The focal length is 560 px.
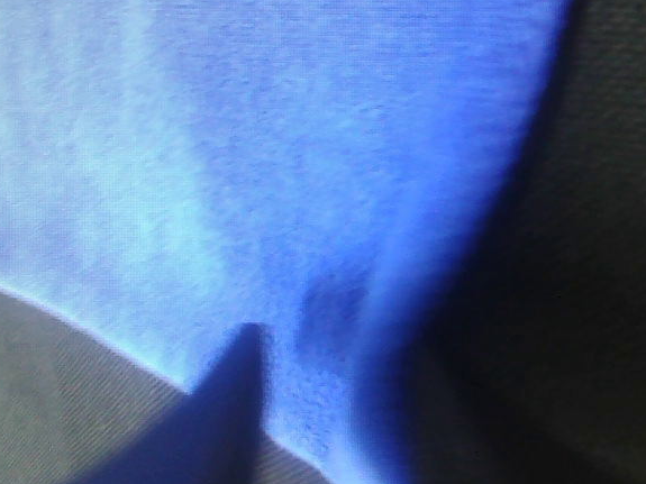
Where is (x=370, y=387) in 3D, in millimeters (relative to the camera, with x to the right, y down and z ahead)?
(10, 30, 119)

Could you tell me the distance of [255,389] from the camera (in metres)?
0.090

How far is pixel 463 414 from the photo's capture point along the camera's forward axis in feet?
0.264

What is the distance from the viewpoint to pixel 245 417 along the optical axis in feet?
0.268

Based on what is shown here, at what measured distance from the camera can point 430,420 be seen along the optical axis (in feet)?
0.275

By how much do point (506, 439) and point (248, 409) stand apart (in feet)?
0.118

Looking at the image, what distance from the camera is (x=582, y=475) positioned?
2.56 inches

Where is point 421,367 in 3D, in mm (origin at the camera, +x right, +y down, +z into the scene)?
(17, 21, 95)

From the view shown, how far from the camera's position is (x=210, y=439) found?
0.078 m

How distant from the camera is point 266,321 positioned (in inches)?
5.40

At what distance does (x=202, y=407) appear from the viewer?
8.5 centimetres

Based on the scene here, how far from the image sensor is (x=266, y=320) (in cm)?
13.7

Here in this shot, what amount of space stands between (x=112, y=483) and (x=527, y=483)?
0.047 metres

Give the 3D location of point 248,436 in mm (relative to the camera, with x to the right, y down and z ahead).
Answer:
(-10, 26, 77)
